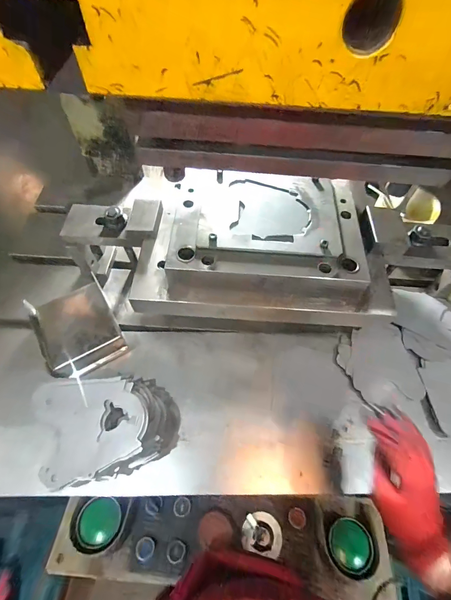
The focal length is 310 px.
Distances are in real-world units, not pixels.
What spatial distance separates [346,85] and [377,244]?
0.440 metres

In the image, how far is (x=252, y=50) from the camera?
14.4cm

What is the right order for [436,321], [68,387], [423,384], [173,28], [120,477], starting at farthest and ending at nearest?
[436,321] > [423,384] > [120,477] > [68,387] > [173,28]

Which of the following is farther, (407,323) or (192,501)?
(407,323)

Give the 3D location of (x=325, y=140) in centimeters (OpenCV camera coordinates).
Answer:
(10.0, -16.0, 30.2)

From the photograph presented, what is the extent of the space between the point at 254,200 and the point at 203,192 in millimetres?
92

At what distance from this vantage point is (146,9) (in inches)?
5.28

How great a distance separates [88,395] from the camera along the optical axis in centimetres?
44.3

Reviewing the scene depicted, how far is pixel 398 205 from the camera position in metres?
0.730

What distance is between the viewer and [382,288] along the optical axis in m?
0.523

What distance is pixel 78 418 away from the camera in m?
0.439

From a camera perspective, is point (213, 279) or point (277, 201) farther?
point (277, 201)

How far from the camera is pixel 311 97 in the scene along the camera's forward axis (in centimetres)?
16.1

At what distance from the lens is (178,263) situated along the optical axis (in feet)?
1.561

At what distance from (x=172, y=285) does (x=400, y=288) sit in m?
0.512

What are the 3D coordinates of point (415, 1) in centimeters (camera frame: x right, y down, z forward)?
(8.1, -12.7, 12.6)

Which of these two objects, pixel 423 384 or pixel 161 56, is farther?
pixel 423 384

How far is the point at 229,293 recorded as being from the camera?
49.3 centimetres

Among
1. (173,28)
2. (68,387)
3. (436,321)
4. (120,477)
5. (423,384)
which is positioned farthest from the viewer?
(436,321)

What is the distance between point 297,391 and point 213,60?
1.750 ft

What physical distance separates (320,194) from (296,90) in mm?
425

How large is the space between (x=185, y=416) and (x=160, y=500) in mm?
152

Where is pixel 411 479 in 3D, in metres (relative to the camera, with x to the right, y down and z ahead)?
(0.207, 0.201, 0.345)
